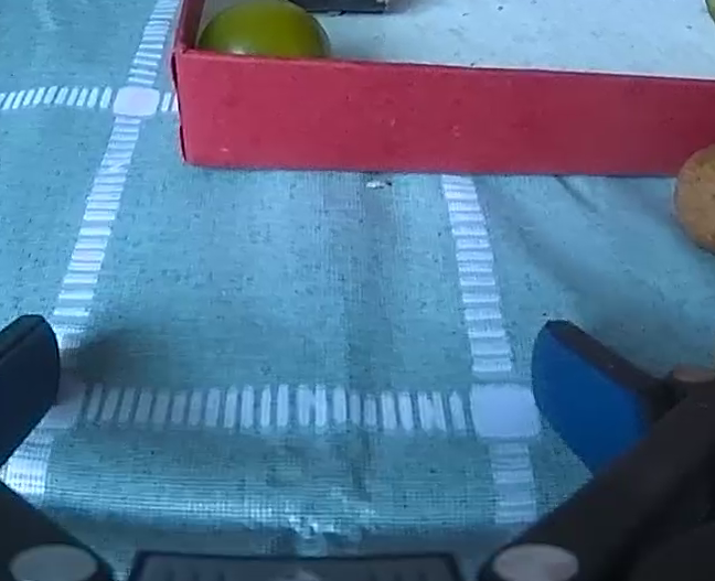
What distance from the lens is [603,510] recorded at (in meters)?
0.08

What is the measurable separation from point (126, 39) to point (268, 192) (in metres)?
0.09

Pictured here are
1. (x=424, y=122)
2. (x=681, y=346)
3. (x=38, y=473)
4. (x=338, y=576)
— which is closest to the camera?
(x=338, y=576)

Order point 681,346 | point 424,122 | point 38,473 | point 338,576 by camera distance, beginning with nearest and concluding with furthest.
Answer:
point 338,576 → point 38,473 → point 681,346 → point 424,122

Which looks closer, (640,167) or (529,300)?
(529,300)

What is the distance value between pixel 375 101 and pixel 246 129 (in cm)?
3.2

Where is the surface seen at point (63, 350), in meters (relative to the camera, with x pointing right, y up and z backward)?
(-0.061, -0.014, -0.165)

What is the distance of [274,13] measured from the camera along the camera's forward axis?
0.644ft

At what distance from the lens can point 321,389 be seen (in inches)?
6.38

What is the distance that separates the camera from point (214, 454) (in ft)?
0.49

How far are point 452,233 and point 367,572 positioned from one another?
136mm

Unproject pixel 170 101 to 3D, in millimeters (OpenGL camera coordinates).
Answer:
(-54, 54, -228)

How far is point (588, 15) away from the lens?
0.27 metres

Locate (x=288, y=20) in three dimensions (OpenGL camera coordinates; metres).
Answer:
(-0.017, 0.067, -0.197)

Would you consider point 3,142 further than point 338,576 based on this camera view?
Yes

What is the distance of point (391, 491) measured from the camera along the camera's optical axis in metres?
0.15

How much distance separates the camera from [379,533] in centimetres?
14.0

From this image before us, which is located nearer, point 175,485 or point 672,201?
point 175,485

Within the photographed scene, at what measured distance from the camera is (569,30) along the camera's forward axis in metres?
0.26

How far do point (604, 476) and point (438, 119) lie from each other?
127mm

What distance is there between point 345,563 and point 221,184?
14.9 centimetres

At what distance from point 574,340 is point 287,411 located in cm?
5.6

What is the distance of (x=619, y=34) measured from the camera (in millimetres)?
265
